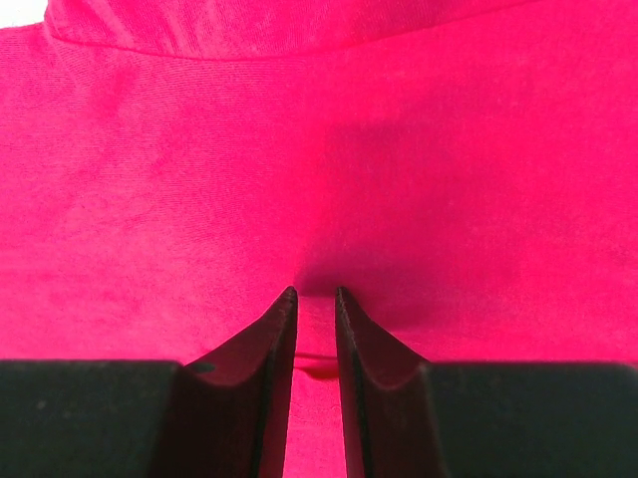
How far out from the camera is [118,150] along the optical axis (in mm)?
153

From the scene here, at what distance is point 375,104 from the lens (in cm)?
11.3

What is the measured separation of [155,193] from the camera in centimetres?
15.7

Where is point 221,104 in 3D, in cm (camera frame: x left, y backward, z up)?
(3.2, -12.9, 4.6)

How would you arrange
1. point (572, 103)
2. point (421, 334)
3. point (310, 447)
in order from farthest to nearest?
point (310, 447)
point (421, 334)
point (572, 103)

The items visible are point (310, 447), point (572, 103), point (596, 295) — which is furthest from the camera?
point (310, 447)

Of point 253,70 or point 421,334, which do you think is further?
point 421,334

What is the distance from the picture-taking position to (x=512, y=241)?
118 mm

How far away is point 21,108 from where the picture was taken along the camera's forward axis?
15.9 centimetres

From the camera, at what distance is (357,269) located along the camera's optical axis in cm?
14.2

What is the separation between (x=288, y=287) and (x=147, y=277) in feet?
0.251

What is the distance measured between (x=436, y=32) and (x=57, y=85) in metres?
0.138

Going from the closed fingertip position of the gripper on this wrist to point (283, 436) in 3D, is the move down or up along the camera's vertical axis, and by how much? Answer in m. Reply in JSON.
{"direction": "down", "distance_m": 0.034}

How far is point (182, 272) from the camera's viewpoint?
17.3 cm

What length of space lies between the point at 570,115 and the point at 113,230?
0.177 metres

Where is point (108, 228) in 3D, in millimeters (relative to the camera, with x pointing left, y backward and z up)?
(95, -176, 7)

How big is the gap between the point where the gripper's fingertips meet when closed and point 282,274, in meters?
0.016

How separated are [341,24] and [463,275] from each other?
85mm

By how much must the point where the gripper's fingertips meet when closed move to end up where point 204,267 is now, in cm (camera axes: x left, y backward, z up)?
(4.7, -1.8, 0.9)

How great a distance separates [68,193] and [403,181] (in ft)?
0.486

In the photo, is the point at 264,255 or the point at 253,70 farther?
the point at 264,255

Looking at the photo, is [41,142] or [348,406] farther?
[41,142]

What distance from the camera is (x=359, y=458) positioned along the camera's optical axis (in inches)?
3.00

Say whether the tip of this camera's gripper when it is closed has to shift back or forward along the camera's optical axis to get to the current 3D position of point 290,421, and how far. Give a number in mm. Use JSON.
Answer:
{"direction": "forward", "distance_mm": 44}

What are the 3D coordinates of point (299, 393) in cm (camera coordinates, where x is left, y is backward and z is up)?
(0.9, -17.9, -6.9)

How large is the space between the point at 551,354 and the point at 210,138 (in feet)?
0.455

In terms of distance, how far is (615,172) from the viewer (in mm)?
101
